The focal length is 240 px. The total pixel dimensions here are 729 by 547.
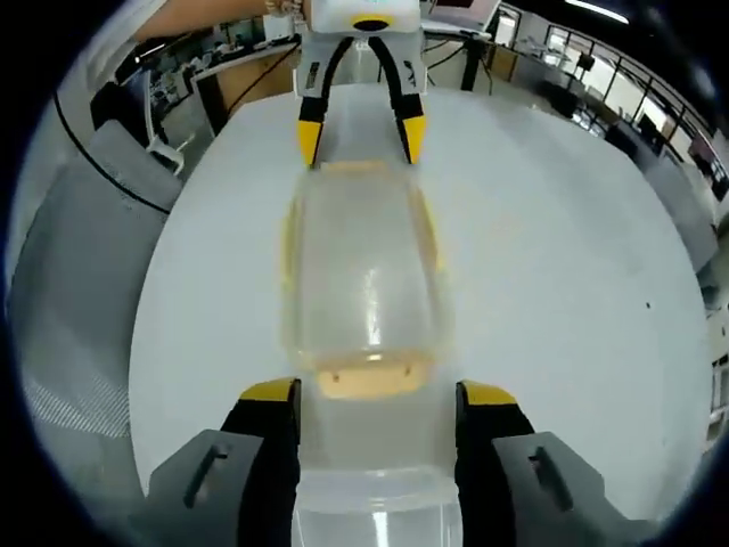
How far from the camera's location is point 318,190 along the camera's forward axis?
0.213 meters

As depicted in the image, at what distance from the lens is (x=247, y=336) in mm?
150

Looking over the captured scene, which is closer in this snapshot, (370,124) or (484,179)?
(484,179)

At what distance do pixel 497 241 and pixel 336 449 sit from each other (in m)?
0.200

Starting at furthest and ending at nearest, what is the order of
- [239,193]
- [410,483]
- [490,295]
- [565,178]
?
1. [565,178]
2. [239,193]
3. [490,295]
4. [410,483]

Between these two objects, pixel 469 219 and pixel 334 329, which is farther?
pixel 469 219

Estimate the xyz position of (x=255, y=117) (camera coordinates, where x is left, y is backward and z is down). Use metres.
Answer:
(0.201, -0.309, -0.273)

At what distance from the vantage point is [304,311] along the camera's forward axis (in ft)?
0.524

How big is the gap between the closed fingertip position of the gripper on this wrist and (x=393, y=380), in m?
0.014

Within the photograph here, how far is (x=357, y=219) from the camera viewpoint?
0.196m

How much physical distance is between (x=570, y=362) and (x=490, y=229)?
5.38 inches

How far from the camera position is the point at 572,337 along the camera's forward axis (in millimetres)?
147

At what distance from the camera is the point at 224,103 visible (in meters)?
1.246

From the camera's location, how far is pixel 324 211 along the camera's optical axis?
200mm

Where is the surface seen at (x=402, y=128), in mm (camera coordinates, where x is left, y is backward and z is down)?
(-26, -186, -135)

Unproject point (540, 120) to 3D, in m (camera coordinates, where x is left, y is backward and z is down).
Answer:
(-0.370, -0.352, -0.350)

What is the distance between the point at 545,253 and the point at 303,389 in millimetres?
230

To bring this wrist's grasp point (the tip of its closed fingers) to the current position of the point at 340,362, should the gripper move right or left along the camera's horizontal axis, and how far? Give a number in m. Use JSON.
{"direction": "left", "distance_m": 0.032}

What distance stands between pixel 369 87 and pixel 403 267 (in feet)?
1.319

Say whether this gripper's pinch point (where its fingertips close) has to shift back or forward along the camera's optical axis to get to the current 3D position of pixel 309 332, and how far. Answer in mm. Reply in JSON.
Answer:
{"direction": "forward", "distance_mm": 26}

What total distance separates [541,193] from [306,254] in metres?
0.268

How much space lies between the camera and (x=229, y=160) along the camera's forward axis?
25.0 centimetres

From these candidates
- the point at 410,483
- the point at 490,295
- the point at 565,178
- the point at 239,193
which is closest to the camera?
the point at 410,483

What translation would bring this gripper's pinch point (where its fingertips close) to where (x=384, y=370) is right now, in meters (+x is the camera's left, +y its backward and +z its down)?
(0.005, -0.014, 0.002)

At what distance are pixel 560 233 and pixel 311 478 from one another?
12.10 inches

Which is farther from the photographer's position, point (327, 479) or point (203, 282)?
point (203, 282)

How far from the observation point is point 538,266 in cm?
17.8
